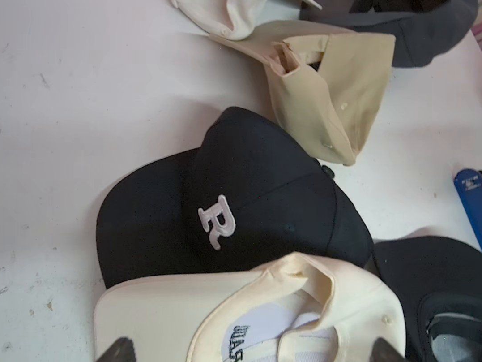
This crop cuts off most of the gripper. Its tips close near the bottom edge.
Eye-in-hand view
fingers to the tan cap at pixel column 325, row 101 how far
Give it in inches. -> approx. 9.5 in
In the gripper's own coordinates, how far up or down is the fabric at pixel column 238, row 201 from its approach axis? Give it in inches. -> 1.1 in down
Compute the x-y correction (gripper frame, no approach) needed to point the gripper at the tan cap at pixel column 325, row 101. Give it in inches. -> 2.9 in right, 1.0 in up
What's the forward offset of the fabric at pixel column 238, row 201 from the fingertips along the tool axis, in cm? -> approx. 13.9 cm
